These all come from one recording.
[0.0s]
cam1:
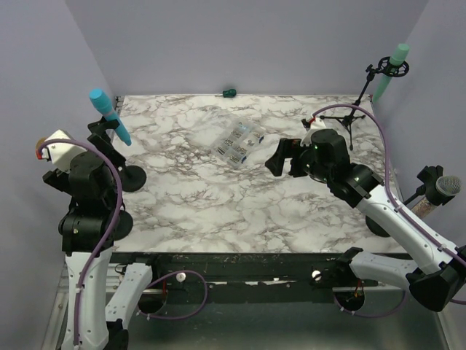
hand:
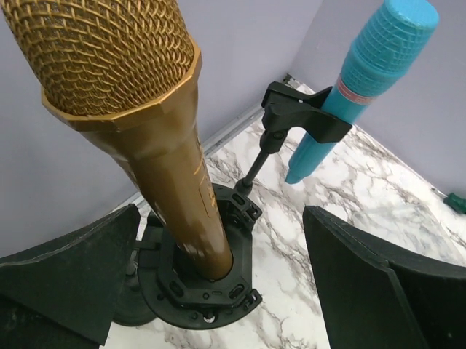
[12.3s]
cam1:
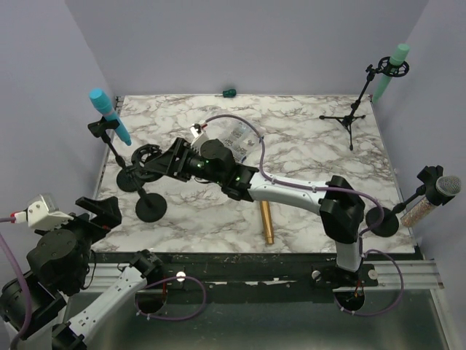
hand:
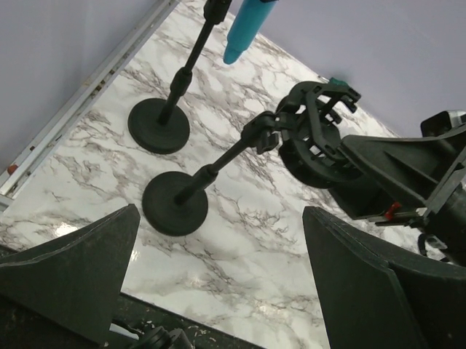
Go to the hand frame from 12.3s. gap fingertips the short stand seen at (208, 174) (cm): 21
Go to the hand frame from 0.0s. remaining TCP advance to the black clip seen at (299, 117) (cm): 12
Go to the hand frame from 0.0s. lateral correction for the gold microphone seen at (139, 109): left
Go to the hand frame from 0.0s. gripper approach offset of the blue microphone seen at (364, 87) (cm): 11
